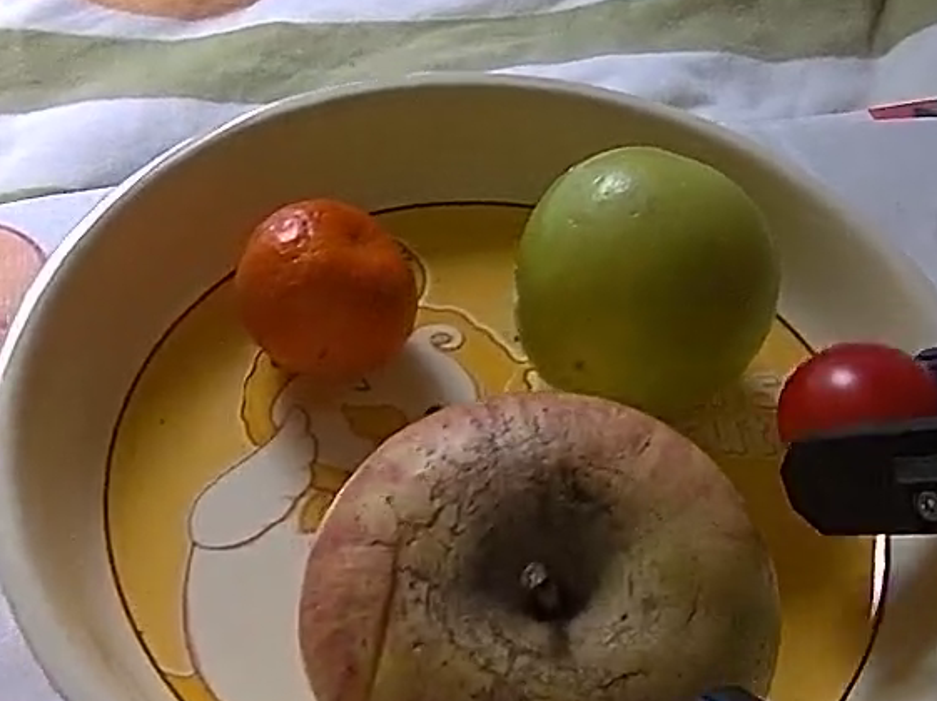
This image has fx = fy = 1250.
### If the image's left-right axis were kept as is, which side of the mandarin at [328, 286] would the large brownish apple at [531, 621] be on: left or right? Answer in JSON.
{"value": "right"}

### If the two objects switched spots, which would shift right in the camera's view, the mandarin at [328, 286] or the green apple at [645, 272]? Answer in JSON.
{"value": "the mandarin"}

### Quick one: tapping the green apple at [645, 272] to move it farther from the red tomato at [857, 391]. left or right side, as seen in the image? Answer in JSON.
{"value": "right"}

